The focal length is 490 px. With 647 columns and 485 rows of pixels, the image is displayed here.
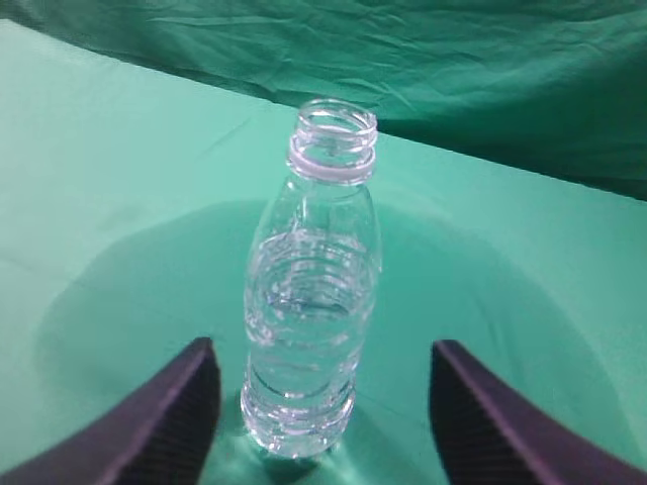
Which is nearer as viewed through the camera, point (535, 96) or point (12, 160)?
point (12, 160)

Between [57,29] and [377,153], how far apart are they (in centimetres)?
51.0

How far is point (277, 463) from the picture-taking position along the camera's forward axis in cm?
25.4

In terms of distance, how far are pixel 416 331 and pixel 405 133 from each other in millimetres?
316

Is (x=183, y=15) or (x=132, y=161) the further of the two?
(x=183, y=15)

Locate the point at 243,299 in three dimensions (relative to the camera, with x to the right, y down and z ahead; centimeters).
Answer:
(-5.7, 5.2, 34.3)

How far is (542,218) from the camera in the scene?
1.514ft

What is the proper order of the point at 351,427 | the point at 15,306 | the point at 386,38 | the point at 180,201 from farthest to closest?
the point at 386,38 → the point at 180,201 → the point at 15,306 → the point at 351,427

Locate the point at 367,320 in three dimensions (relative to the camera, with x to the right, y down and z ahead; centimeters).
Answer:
(2.8, 6.3, 32.8)

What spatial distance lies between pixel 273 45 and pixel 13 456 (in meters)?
0.51

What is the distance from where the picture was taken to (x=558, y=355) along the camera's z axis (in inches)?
12.99

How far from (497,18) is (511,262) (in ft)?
0.86

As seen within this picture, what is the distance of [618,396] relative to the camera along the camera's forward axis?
12.09 inches

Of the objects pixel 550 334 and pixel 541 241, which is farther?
pixel 541 241

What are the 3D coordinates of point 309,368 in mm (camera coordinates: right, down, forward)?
(-6, 59, 204)

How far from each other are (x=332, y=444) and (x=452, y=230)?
8.99 inches

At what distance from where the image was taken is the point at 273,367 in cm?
20.5

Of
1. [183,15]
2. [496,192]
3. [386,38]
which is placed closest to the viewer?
[496,192]

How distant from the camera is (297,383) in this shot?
0.688 feet

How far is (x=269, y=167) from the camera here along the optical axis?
19.32 inches

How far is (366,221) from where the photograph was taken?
1.406 ft

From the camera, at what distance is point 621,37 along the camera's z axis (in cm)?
47.0

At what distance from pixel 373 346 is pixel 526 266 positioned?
0.527 ft
